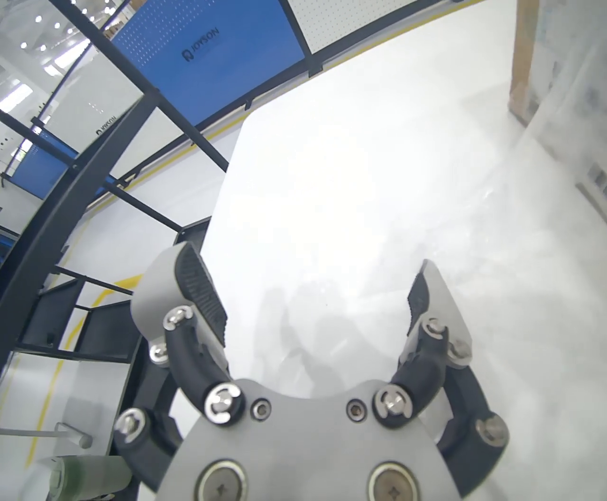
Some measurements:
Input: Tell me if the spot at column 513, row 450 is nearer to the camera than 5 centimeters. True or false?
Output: false
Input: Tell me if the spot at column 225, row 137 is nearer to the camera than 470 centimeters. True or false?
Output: true
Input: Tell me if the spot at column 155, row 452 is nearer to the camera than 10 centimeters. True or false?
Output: true
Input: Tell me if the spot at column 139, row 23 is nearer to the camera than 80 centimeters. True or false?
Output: false
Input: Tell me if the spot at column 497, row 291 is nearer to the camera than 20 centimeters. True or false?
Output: true
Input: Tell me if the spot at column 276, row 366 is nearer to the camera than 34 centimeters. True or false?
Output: true
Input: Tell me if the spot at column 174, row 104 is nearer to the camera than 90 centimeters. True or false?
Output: false
